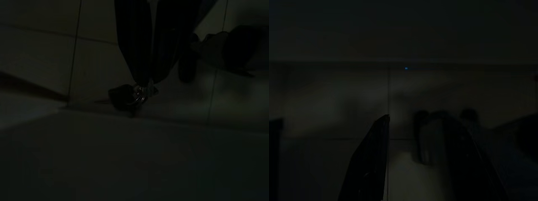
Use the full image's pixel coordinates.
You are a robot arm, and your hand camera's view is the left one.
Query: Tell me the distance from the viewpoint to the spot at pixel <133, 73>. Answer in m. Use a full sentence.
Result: The range from the camera to the spot at pixel <133, 73> is 0.091 metres.
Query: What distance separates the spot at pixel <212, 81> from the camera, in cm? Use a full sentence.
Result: From the viewpoint of this photo, the spot at pixel <212, 81> is 68.0 centimetres away.
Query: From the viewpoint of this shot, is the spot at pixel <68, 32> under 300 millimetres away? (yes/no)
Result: no
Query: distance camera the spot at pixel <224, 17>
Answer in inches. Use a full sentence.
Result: The spot at pixel <224, 17> has a depth from the camera of 24.8 inches.
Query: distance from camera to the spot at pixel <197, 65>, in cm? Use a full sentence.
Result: Measured from the camera, the spot at pixel <197, 65> is 66.7 centimetres away.
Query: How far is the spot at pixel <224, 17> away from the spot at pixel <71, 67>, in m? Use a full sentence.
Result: Measured in 3D, the distance from the spot at pixel <224, 17> to the spot at pixel <71, 67> is 0.626 metres.
